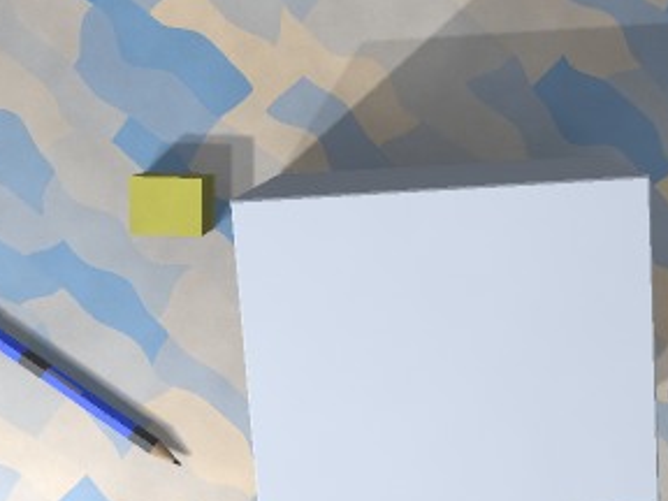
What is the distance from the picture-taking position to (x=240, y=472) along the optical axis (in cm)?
35.0

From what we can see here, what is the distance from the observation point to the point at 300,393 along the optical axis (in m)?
0.258

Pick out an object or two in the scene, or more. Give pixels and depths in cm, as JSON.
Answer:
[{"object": "pencil", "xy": [66, 386], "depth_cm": 34.4}, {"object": "block", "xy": [170, 202], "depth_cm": 31.2}, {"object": "box", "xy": [448, 342], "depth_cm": 24.9}]

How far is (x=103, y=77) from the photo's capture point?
1.061 ft

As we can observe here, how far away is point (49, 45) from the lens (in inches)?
12.74

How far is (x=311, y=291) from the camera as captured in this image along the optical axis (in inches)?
9.88

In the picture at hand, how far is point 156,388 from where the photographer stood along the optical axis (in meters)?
0.347

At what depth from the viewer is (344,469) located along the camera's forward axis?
0.261 meters

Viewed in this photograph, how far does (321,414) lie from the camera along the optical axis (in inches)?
10.18
